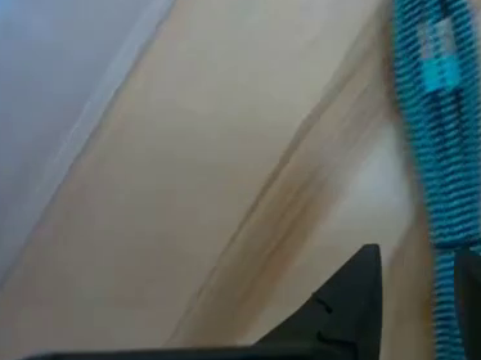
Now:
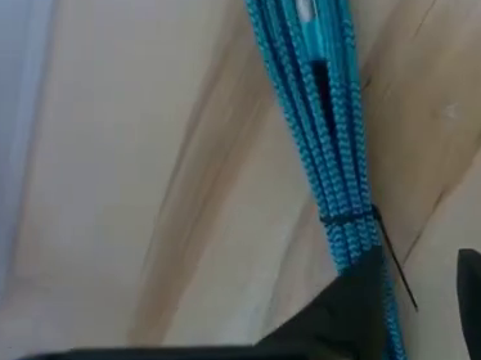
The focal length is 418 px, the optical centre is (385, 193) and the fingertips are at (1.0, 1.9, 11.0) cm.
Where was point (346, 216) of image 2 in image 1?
[461, 242]
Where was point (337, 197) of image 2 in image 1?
[453, 222]
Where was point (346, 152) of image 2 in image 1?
[468, 175]
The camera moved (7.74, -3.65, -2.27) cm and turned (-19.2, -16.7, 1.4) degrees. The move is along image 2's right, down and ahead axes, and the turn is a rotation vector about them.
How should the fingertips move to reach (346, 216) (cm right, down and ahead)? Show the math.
Same point in image 1: (461, 242)
Lens distortion: small
With the camera's turn undone = (461, 242) rotated by (19.2, 16.7, -1.4) degrees = (602, 93)
Shift in x = 602 - 346 = 256 px
Pixels from centre = 602 - 385 = 217 px
Depth = (focal length * move right - pixels from centre * move ahead) / shift = (418 * 7.74 - 217 * (-2.27)) / 256 = (3235.32 - (-492.59)) / 256 = 3727.91 / 256 = 14.6 cm
Right of the camera = (x - centre x) * depth / focal length = (346 - 385) * 14.6 / 418 = -1.4 cm
Down from the camera = (y - centre y) * depth / focal length = (216 - 193) * 14.6 / 418 = 0.8 cm
From the fingertips = (right, down, depth) - fingertips = (-1.4, 0.8, 14.6) - (1.0, 1.9, 11.0) = (-2.4, -1.1, 3.6) cm
Would closing now pinch that exact spot? no
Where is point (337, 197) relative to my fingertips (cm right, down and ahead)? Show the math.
Same point in image 1: (453, 222)
Lens distortion: small
With the camera's turn undone = (453, 222) rotated by (19.2, 16.7, -1.4) degrees = (594, 70)
Shift in x = 594 - 337 = 257 px
Pixels from centre = 594 - 385 = 209 px
Depth = (focal length * move right - pixels from centre * move ahead) / shift = (418 * 7.74 - 209 * (-2.27)) / 257 = (3235.32 - (-474.43)) / 257 = 3709.75 / 257 = 14.4 cm
Right of the camera = (x - centre x) * depth / focal length = (337 - 385) * 14.4 / 418 = -1.7 cm
Down from the camera = (y - centre y) * depth / focal length = (197 - 193) * 14.4 / 418 = 0.1 cm
From the fingertips = (right, down, depth) - fingertips = (-1.7, 0.1, 14.4) - (1.0, 1.9, 11.0) = (-2.7, -1.8, 3.4) cm
Would closing now pinch that exact spot? no
